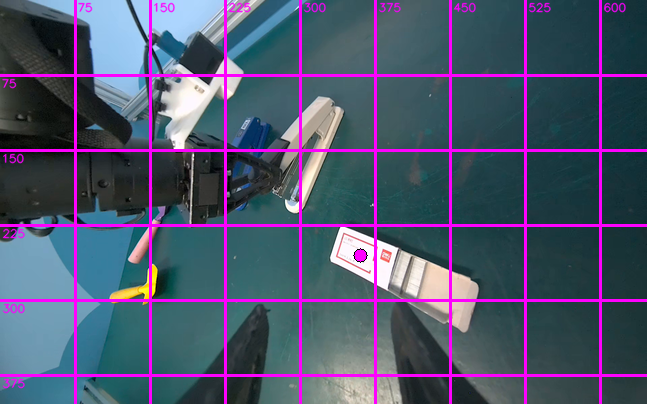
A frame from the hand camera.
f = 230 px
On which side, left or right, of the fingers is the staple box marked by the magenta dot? I'd say right.
